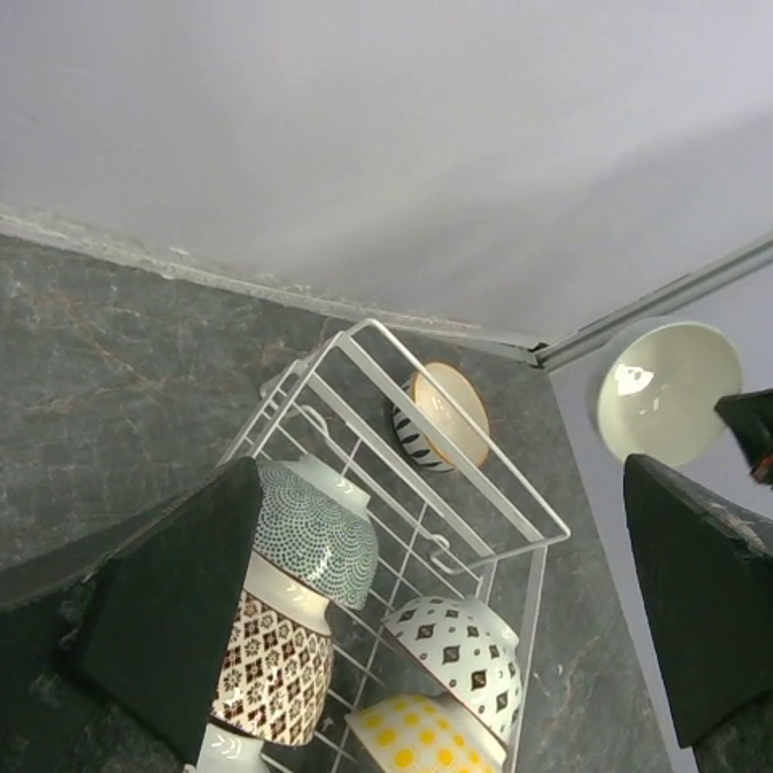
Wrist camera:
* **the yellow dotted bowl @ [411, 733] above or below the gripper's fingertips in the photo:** below
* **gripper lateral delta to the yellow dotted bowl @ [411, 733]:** 0.018 m to the left
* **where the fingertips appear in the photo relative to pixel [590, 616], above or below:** above
